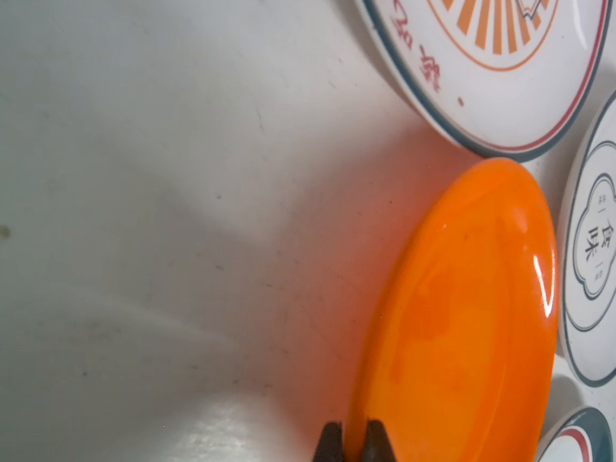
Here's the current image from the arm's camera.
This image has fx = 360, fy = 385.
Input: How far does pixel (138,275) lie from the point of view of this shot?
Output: 8.9 cm
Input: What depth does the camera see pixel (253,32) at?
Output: 9.4 cm
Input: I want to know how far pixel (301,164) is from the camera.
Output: 10.4 cm
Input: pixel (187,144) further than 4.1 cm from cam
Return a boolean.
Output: true
